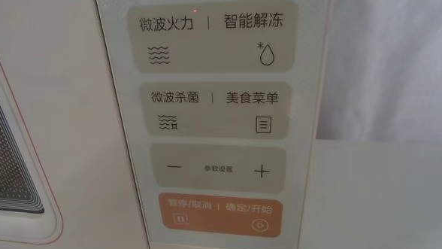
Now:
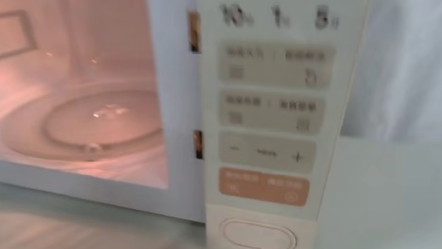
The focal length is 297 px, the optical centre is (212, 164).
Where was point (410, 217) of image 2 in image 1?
[405, 228]
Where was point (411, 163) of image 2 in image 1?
[396, 164]
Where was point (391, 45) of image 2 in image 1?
[359, 39]
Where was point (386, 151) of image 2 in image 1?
[367, 153]
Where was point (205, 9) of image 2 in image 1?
out of view
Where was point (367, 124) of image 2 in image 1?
[343, 126]
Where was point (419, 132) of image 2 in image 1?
[397, 130]
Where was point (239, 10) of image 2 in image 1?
out of view
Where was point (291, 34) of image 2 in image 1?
out of view
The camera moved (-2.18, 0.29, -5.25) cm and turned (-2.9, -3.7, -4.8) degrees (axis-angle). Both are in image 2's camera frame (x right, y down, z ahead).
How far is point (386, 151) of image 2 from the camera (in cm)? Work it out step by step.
Same point in image 1: (367, 153)
Lens distortion: small
Corrected for the turn = (367, 153) rotated by (2.9, 3.7, 4.8) degrees = (394, 152)
Disparity in x = 394 - 386 = 8 px, too small to triangulate
Depth by eye ≈ 40.4 cm
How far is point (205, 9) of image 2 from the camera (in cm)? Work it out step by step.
Same point in image 1: out of view, so can't triangulate
Depth by eye ≈ 14.7 cm
